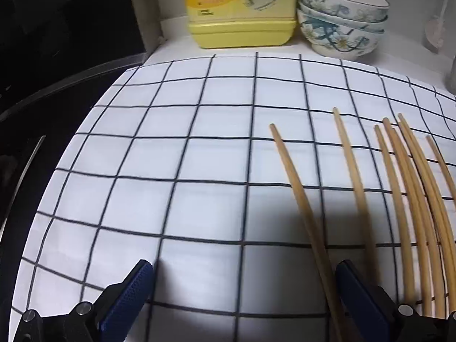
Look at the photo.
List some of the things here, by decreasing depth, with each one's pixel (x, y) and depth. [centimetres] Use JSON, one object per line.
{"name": "white floral bowl", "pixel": [327, 38], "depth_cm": 19.9}
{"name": "white floral bowl", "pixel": [369, 27], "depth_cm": 16.5}

